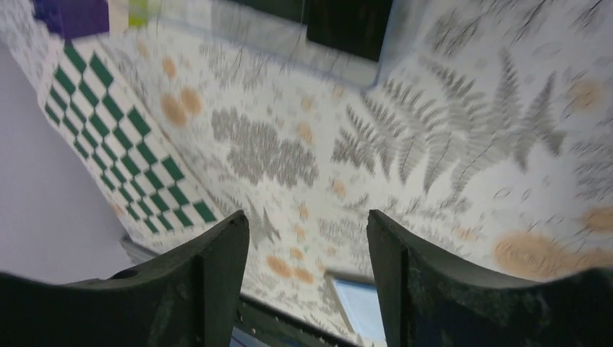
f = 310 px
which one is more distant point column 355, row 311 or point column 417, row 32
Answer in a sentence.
Point column 355, row 311 is the more distant one.
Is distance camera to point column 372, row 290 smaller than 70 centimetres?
Yep
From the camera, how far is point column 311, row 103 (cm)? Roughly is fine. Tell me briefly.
Roughly 25 centimetres.
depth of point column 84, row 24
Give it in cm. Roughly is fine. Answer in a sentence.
It's about 25 centimetres away.
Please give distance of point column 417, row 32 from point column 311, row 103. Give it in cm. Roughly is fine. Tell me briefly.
roughly 10 centimetres
